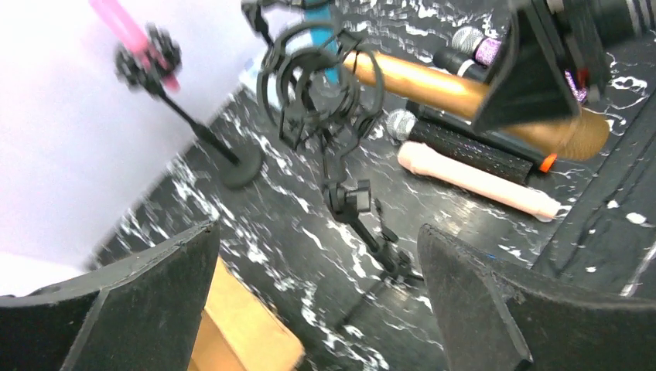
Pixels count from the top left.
Operator: How far do the fingertips need to slide left or right to match up with the gold microphone in centimetres?
Robot: Best guess: 20.6 centimetres to the right.
Operator: Would a 9.4 centimetres advance of the TCP along its approach vector fall short of the gold microphone?
Robot: yes
